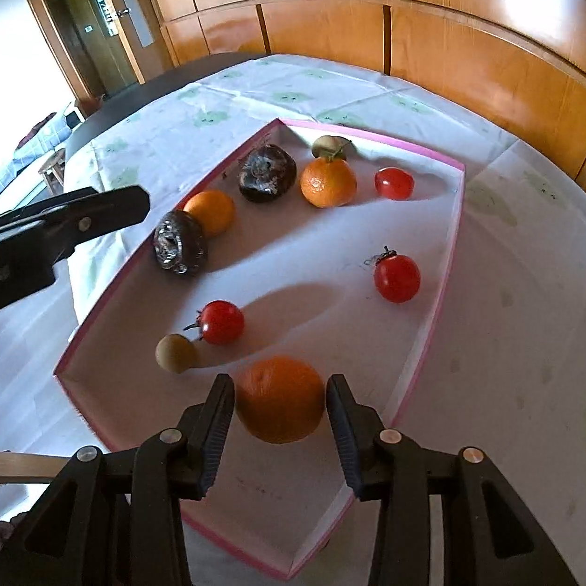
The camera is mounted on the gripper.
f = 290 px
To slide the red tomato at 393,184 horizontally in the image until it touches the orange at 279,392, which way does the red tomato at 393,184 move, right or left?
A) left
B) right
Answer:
A)
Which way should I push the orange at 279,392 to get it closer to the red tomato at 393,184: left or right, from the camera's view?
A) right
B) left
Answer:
A)
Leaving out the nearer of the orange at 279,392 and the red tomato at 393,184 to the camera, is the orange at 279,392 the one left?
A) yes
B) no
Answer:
B)
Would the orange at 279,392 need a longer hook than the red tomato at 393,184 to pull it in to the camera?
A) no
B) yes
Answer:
A)
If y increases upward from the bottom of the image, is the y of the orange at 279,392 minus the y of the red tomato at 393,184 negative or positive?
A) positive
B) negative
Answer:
B)
